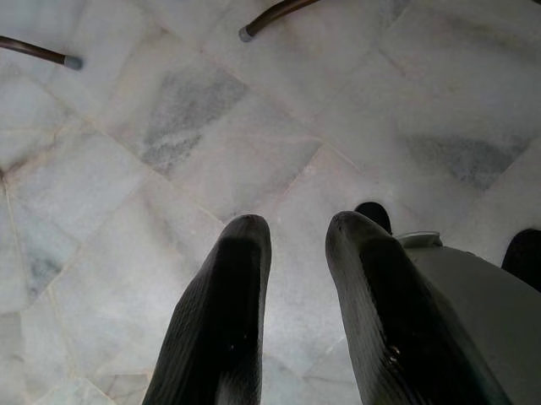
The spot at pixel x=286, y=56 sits 65.9 cm from the camera.
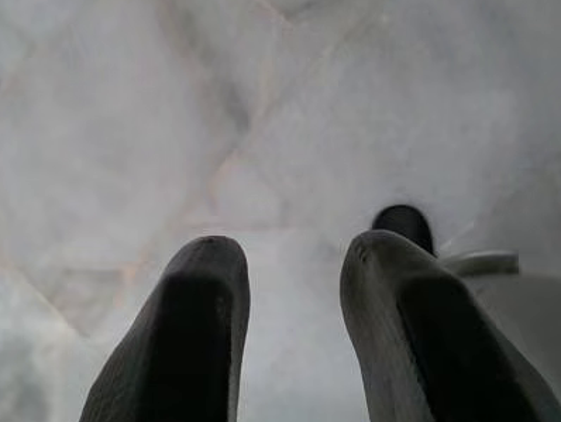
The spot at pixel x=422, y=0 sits 65.2 cm from the camera.
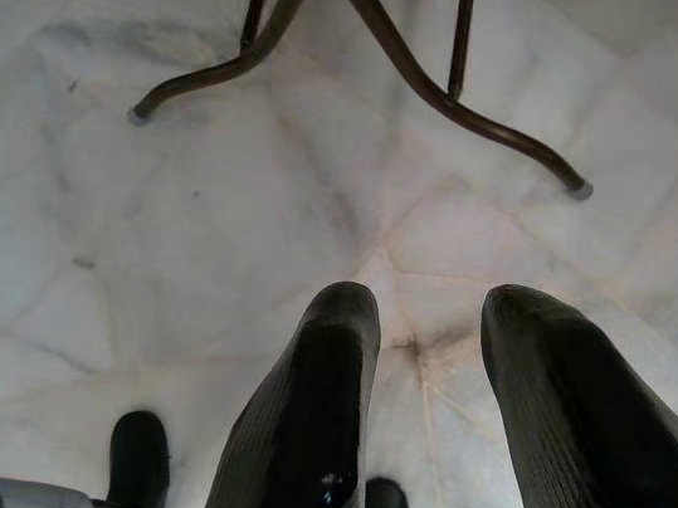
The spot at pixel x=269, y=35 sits 52.6 cm from the camera.
